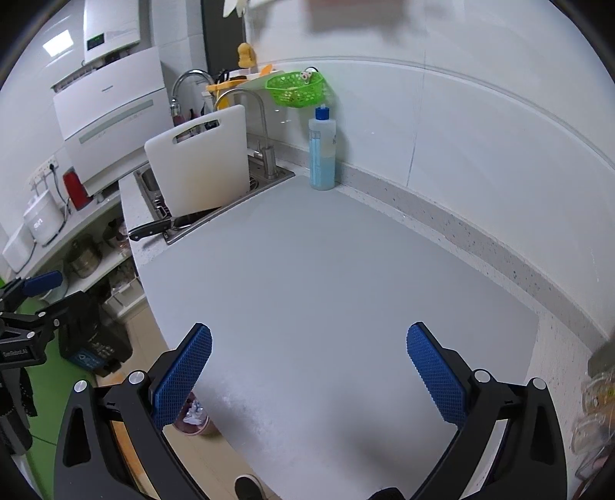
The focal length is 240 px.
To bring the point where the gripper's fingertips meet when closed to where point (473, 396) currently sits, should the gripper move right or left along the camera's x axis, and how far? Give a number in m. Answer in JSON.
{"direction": "right", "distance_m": 0.055}

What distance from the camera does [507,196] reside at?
0.306 meters

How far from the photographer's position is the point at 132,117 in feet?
2.258

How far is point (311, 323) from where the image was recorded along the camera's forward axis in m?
0.343

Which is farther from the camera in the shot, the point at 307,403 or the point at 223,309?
the point at 223,309

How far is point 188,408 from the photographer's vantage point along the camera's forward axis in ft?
2.742

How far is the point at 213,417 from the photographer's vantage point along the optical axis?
0.246 m

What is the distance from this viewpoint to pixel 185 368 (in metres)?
0.079

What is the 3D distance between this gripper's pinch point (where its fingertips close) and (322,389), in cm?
19.7

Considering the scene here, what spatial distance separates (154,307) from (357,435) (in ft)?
1.286

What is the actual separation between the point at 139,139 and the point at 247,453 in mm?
1230

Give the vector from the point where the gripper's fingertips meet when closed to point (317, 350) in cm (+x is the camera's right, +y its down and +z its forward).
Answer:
(1.0, 8.8, 18.5)

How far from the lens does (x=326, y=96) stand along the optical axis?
0.479 m

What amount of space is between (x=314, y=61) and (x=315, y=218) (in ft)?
1.331

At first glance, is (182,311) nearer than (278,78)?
Yes

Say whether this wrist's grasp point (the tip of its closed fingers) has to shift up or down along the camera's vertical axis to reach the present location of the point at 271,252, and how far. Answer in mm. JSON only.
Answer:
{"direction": "up", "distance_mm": 52}

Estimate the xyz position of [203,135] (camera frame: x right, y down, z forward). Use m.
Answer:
(-0.232, -0.276, 0.429)

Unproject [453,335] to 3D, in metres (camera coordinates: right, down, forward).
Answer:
(0.226, 0.118, 0.309)

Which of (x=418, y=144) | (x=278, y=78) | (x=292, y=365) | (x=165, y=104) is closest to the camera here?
(x=292, y=365)

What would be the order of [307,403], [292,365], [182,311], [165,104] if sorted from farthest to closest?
[165,104] > [182,311] > [292,365] > [307,403]

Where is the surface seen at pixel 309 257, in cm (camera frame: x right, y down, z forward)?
(0.0, -0.7, 43.3)

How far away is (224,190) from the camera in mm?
573

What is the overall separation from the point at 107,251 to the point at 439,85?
1710 millimetres

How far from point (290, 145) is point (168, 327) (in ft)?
2.000

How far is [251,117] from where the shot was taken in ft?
2.391

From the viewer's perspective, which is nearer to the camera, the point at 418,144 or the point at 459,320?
the point at 459,320

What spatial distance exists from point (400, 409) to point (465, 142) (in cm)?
44.5
